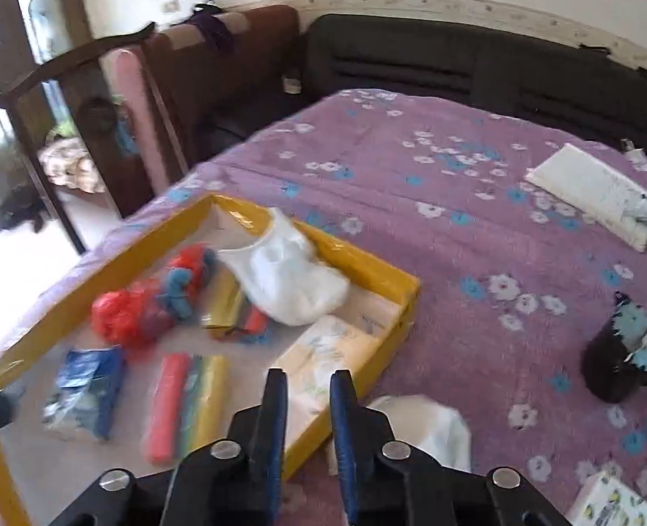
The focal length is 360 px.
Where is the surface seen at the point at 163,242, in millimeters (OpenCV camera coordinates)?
(-153, -21, 323)

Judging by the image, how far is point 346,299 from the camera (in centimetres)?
27.9

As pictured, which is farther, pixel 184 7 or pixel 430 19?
pixel 184 7

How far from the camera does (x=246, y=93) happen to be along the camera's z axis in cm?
145.7

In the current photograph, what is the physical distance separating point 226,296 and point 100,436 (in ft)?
0.47

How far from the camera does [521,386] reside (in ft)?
0.72

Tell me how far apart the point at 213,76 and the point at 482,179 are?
1.25m

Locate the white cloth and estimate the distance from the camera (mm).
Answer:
(419,427), 167 mm

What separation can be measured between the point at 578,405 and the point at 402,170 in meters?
0.34

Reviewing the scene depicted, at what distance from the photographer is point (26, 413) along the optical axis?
0.681ft

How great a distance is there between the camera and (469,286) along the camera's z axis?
0.29m

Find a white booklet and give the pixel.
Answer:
(593,186)

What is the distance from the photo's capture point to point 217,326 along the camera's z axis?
252 mm

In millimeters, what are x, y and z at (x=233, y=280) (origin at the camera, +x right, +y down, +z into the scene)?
(-72, 14, 281)

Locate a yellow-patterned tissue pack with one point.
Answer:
[616,524]

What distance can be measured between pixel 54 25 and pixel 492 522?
3.53 m

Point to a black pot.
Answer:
(616, 362)

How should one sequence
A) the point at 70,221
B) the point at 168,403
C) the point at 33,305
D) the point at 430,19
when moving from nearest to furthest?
the point at 168,403 → the point at 33,305 → the point at 70,221 → the point at 430,19

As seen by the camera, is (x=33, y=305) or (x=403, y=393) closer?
(x=403, y=393)

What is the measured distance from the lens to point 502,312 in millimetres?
268

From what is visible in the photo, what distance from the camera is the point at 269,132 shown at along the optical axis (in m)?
0.54

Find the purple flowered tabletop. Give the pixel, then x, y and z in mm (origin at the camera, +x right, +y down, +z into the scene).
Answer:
(428, 162), at (141, -135, 458)
